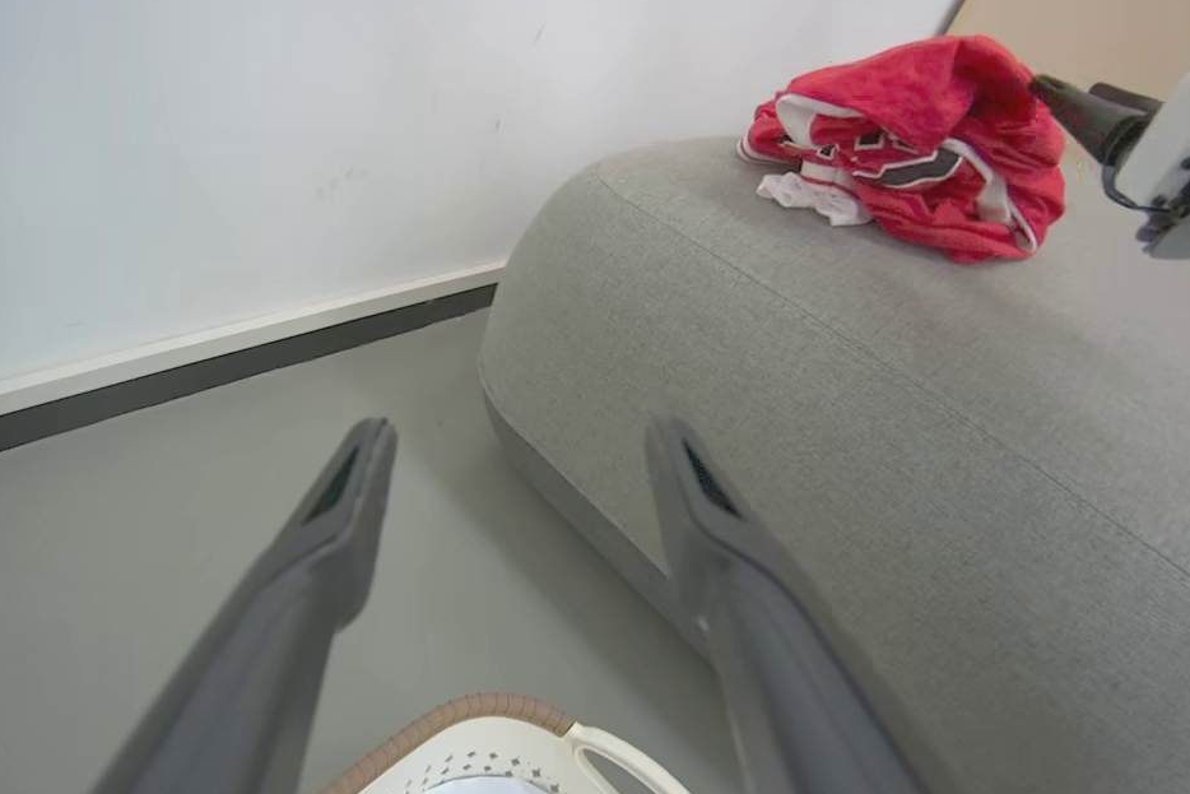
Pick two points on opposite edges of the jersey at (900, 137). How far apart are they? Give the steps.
Real size ≈ 11.8 cm
Edge pixels: (900, 45), (900, 238)
Size in pixels = 238 − 45 = 193 px
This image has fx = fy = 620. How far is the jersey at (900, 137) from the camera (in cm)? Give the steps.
Depth = focal length × real size / size in pixels = 620 × 11.8 / 193 = 37.9 cm
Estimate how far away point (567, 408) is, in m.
0.500
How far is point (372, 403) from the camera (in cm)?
69.4
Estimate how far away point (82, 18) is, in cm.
39.7
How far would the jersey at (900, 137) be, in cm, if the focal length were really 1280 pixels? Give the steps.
Depth = focal length × real size / size in pixels = 1280 × 11.8 / 193 = 78.3 cm
